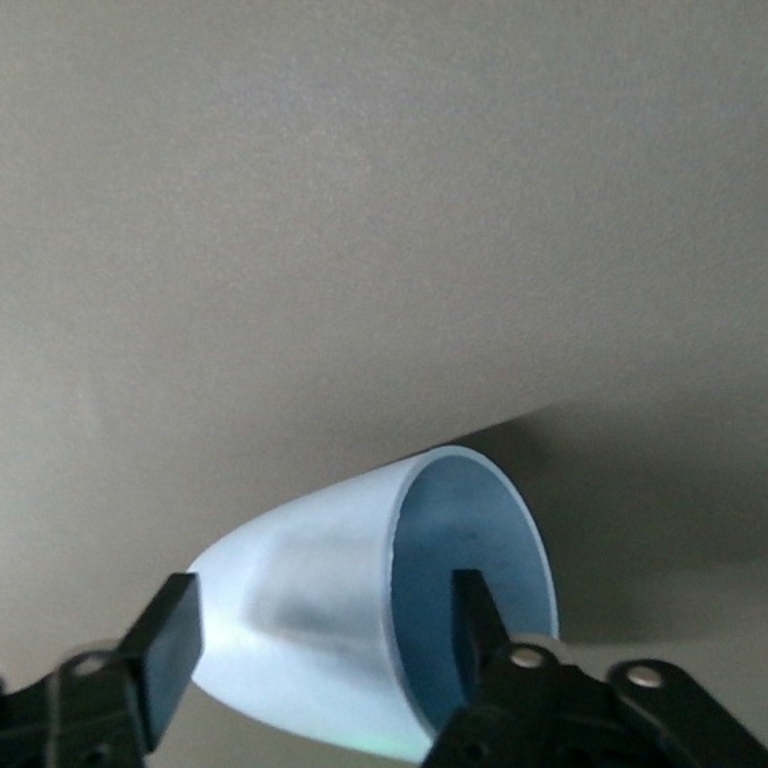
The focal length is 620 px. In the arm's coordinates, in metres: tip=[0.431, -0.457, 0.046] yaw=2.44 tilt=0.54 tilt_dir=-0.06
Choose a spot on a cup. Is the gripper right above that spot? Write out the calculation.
Cup: pixel (362, 616)
Going straight down, the gripper lands at: (327, 625)
Offset right in the picture: about 0.019 m
Offset up in the picture: about 0.023 m
Picture right, in the arm's axes = (cos(yaw), sin(yaw)) = (cos(2.44), sin(2.44)) = (-0.764, 0.645)
Picture up, in the arm's axes = (-sin(yaw), cos(yaw)) = (-0.645, -0.764)
Move = offset right * picture right + offset up * picture up = 0.019 * (-0.764, 0.645) + 0.023 * (-0.645, -0.764) = (-0.029, -0.005) m
Target = tip + move = (0.431, -0.457) + (-0.029, -0.005) = (0.402, -0.462) m
Length of the move = sqrt((-0.029)^2 + (-0.005)^2) = 0.029 m
Lined up (within 0.02 m)? 0.029 >= 0.02, so no
